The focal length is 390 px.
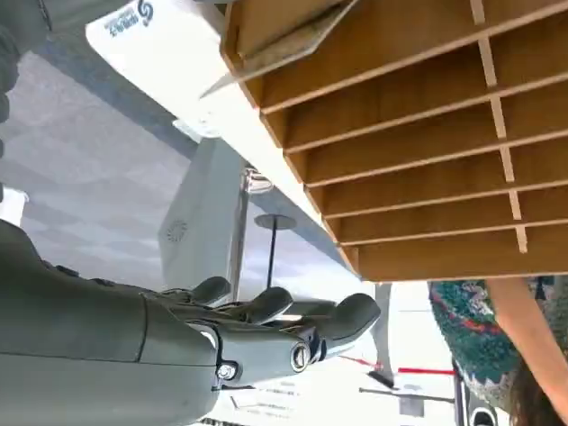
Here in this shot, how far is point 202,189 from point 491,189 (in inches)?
50.85

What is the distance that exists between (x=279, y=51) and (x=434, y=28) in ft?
0.21

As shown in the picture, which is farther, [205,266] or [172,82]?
[205,266]

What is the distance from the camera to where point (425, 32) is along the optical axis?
0.518 feet

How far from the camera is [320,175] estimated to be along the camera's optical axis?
22.2 cm

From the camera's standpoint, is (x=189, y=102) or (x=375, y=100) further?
(x=189, y=102)

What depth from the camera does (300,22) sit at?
159 millimetres

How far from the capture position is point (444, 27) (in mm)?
154

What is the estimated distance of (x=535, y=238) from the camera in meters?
0.22

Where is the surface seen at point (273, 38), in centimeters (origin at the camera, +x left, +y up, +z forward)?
(0.5, 7.5, 16.7)

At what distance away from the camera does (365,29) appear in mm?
178

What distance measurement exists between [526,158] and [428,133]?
46 millimetres

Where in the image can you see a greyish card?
[284,45]

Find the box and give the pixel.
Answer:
(455, 159)

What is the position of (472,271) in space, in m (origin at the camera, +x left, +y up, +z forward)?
(-0.109, -0.034, 0.231)

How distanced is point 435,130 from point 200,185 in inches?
51.24

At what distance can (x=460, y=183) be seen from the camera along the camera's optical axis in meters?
0.20

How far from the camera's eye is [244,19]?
186mm

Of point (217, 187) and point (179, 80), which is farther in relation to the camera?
point (217, 187)
